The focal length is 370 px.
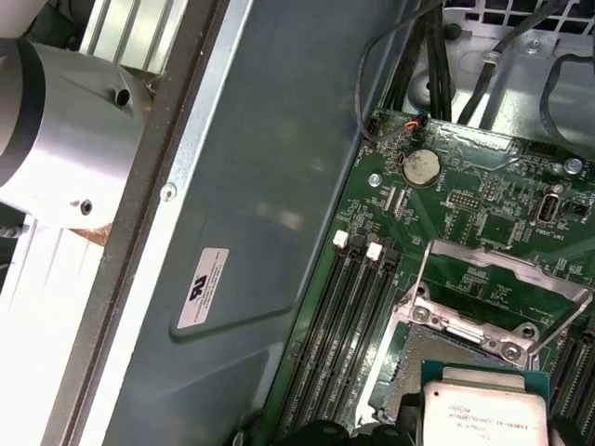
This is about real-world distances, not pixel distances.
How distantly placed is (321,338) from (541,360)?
0.113 meters

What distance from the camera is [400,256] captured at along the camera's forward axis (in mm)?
203

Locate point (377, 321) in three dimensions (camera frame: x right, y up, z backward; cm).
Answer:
(4.5, -5.1, -20.4)

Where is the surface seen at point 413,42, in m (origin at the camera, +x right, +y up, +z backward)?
(0.069, 0.110, -0.214)

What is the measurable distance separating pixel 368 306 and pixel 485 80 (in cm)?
13.9

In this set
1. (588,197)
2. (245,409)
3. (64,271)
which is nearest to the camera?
(588,197)

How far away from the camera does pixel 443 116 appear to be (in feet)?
0.661

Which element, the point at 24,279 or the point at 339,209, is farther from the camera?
the point at 24,279

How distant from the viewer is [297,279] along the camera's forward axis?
0.699 ft

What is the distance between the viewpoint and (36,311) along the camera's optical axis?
27.5 centimetres

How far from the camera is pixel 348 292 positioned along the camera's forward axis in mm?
207

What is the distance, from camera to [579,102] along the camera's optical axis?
0.627ft

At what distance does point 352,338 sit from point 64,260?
21.6cm

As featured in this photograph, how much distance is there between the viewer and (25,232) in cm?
27.5

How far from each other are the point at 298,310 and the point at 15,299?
22.5 centimetres

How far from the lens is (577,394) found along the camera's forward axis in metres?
0.179

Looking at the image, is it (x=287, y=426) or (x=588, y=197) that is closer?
(x=588, y=197)
